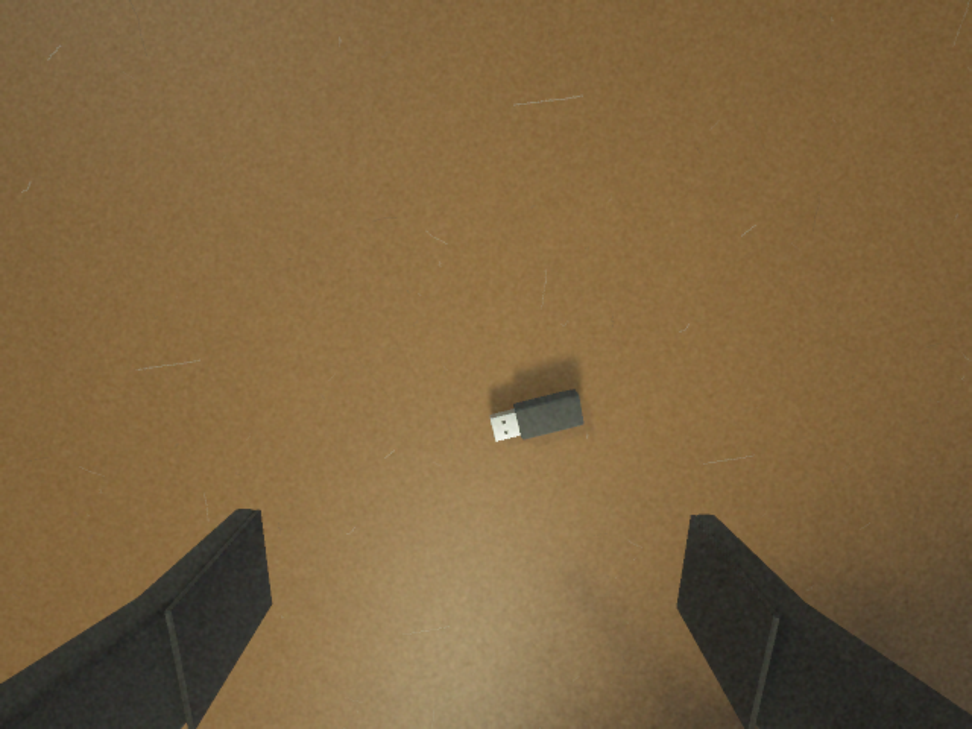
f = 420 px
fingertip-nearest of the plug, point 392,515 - the plug
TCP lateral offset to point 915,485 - right by 239mm
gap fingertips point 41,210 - 203mm
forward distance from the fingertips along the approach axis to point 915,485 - 127mm
